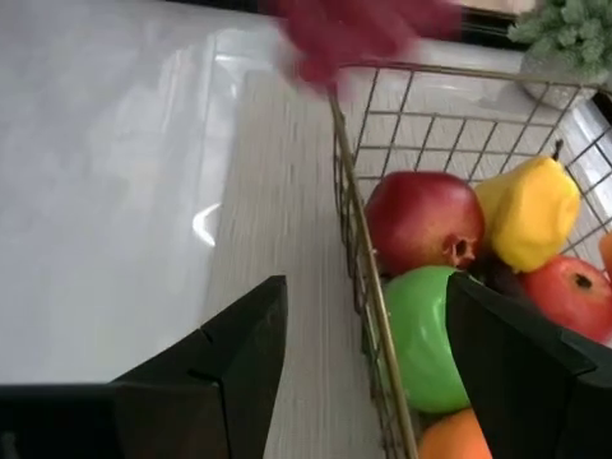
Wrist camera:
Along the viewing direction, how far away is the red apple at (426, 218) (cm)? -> It's roughly 24.9 centimetres from the lens.
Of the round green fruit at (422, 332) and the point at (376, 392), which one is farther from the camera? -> The point at (376, 392), it's more distant.
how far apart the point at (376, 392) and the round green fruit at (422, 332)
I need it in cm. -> 6.2 centimetres or so.
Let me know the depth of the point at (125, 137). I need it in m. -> The depth is 0.357 metres.
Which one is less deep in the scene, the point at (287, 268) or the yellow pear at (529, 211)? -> The yellow pear at (529, 211).
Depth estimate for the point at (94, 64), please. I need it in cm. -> Roughly 40.6 centimetres from the viewpoint.
